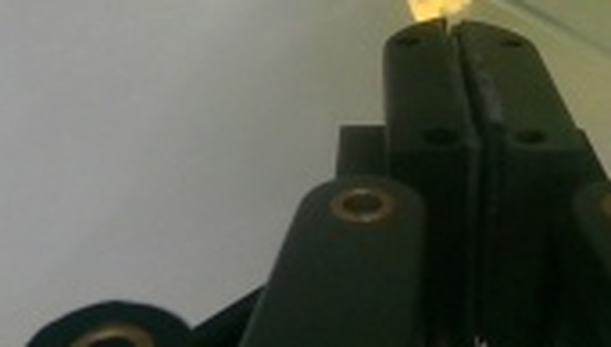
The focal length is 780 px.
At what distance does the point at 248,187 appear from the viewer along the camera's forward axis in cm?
12.6

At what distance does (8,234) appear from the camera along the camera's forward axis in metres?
0.12

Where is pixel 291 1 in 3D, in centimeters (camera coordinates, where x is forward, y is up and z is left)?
(13.7, 3.1, 0.2)

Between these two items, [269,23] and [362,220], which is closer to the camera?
[362,220]

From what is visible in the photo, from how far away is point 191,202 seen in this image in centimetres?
12.5

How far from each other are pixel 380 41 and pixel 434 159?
54 mm

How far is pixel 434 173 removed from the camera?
0.09 metres

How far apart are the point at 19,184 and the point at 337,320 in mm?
78

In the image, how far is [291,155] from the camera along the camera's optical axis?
0.13m

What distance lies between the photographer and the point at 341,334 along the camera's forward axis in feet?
0.21

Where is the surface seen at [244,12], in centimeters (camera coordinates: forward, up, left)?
(13.6, 2.8, 1.0)

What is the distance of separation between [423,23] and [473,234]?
0.05 metres

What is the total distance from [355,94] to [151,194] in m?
0.04

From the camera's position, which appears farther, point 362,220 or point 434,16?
point 434,16

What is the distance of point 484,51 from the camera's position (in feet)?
0.36

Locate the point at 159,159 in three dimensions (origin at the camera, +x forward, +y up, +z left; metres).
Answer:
(0.127, 0.003, 0.023)

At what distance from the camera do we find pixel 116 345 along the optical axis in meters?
0.07

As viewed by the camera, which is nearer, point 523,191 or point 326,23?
point 523,191

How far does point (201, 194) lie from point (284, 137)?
0.053ft

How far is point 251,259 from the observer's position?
12.2 centimetres
